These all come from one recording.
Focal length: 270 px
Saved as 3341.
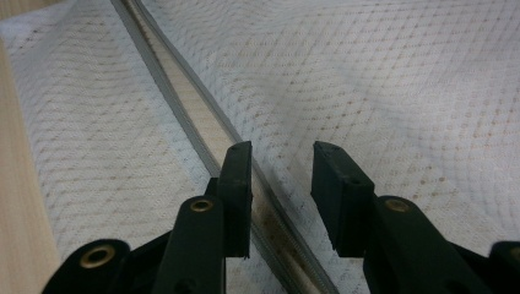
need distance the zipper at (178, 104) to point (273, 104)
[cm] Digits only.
5.4
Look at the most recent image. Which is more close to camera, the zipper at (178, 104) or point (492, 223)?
point (492, 223)
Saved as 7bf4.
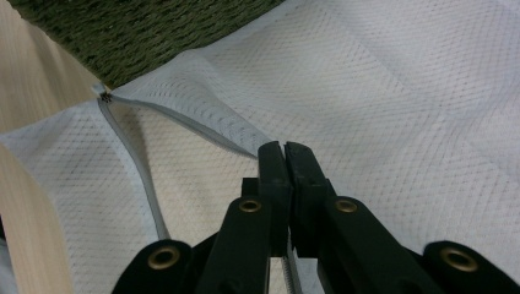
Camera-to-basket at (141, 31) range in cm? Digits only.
21.7
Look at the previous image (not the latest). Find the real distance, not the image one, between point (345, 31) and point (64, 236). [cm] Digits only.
17.6
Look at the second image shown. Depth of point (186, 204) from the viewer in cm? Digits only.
20.9
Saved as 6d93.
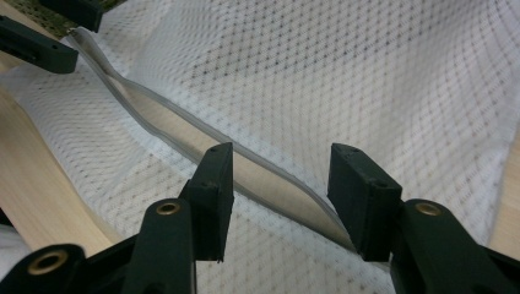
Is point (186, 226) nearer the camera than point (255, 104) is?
Yes.
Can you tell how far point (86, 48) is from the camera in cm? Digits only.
26.5
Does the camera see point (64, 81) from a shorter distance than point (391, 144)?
No.
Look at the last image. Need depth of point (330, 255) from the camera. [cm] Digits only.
14.6
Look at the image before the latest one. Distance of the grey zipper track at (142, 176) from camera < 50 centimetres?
Yes.
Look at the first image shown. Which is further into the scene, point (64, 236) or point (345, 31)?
point (345, 31)
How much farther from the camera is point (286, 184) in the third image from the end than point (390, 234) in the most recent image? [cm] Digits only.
3.7
